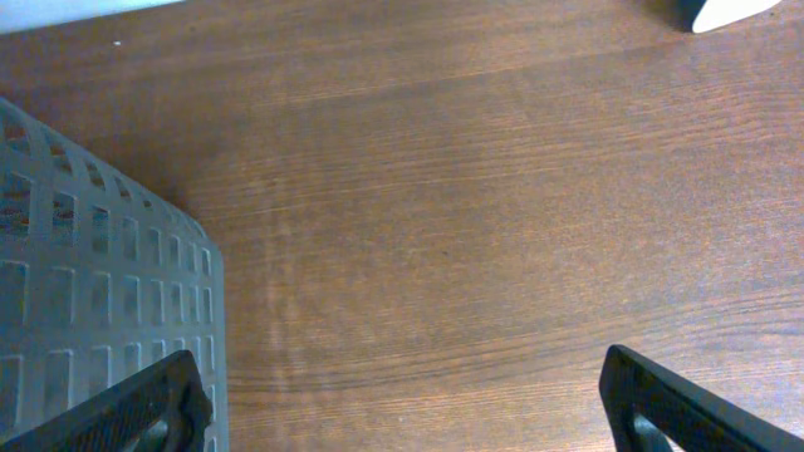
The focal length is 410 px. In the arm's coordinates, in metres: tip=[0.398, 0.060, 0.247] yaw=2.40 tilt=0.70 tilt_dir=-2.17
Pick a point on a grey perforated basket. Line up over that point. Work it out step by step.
Grey perforated basket: at (113, 263)
Spot straight below the gripper: (438, 338)
Offset right in the picture ≈ -0.168 m
Offset up in the picture ≈ 0.041 m
Picture right, in the arm's axes = (cos(yaw), sin(yaw)) = (cos(2.40), sin(2.40)) = (-0.737, 0.675)
Picture up, in the arm's axes = (-sin(yaw), cos(yaw)) = (-0.675, -0.737)
Move = offset right × picture right + offset up × picture up = -0.168 × (-0.737, 0.675) + 0.041 × (-0.675, -0.737) = (0.096, -0.144) m
Goal = tip + move = (0.398, 0.060) + (0.096, -0.144) = (0.494, -0.084) m
Distance to move = √(0.096² + (-0.144)²) = 0.173 m
Lined up to begin with (within 0.02 m)? 0.173 ≥ 0.02, so no
